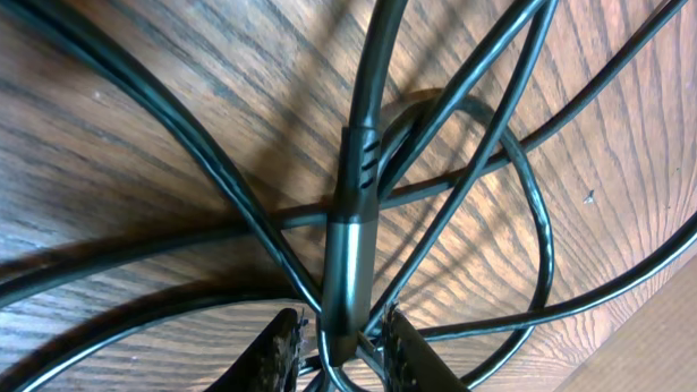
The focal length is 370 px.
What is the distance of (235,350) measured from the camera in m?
0.108

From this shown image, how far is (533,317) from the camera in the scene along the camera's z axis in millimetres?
124

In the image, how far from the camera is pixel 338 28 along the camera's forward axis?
0.071 m

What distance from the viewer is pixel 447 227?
0.131m

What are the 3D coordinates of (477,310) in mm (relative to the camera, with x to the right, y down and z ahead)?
(68, 61, 193)

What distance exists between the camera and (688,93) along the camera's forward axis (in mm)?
180

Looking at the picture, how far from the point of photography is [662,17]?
0.410ft

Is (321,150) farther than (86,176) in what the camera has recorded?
Yes

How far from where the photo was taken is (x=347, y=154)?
0.071 m

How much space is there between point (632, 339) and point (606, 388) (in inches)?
3.21

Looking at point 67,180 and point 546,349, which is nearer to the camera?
point 67,180

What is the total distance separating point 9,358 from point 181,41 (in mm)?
72

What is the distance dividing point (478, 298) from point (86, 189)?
0.173 m

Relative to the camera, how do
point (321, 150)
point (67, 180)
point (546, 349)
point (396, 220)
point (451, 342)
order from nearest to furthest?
point (67, 180) < point (321, 150) < point (396, 220) < point (451, 342) < point (546, 349)

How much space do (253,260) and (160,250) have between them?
23 mm

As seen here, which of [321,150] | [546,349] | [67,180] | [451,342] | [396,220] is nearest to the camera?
[67,180]

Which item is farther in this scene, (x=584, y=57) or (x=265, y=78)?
(x=584, y=57)

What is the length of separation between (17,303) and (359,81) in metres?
0.076

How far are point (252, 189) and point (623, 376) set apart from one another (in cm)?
67.0

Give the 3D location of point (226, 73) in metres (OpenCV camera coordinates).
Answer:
(-0.021, -0.022, 0.065)

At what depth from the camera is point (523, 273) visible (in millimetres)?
198

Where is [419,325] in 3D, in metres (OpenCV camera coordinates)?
(0.032, 0.059, 0.166)

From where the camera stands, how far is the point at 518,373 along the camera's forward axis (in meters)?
0.339
